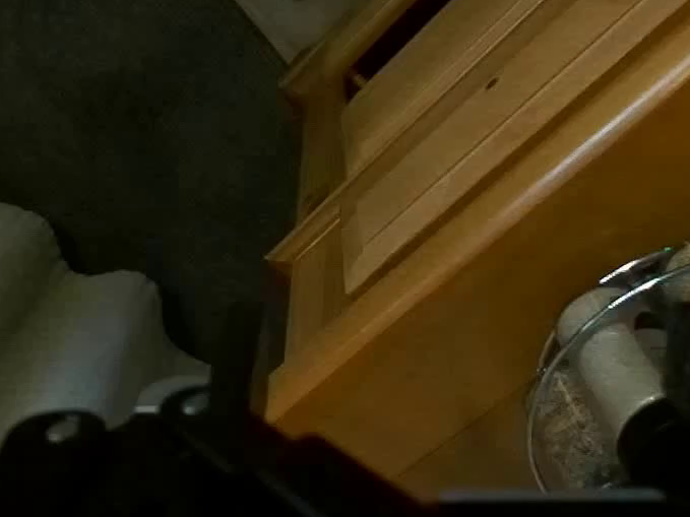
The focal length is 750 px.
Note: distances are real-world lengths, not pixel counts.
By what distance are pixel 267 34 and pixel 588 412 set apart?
0.963m

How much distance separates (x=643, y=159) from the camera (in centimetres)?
33.7

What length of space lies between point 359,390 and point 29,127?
0.996 metres

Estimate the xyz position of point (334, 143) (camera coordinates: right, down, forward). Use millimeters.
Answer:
(-11, -122, 785)

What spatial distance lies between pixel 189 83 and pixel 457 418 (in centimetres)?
89.8

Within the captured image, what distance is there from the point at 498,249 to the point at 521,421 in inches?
4.17

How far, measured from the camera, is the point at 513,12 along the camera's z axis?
589 mm

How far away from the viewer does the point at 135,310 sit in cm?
123.1

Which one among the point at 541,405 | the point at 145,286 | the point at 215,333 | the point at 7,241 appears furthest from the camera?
the point at 215,333

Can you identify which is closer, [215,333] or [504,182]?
[504,182]

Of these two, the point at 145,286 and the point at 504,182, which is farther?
the point at 145,286

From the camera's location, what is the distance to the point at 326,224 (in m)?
0.641

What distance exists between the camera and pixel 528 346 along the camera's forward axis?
38.7cm

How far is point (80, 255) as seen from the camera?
131.3cm

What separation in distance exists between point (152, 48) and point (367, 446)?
0.897 m

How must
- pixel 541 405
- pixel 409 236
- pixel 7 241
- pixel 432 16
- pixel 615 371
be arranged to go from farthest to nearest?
pixel 7 241 > pixel 432 16 > pixel 409 236 > pixel 541 405 > pixel 615 371

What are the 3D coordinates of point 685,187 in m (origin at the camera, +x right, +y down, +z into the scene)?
(0.155, -0.033, 0.343)

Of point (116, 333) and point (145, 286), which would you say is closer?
point (116, 333)

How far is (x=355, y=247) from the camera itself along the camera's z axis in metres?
0.531

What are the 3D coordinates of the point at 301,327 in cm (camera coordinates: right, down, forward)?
(-3.3, 5.2, 56.3)

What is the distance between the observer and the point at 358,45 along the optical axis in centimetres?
86.0

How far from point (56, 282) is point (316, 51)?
562 millimetres

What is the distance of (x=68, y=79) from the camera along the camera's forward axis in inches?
45.79
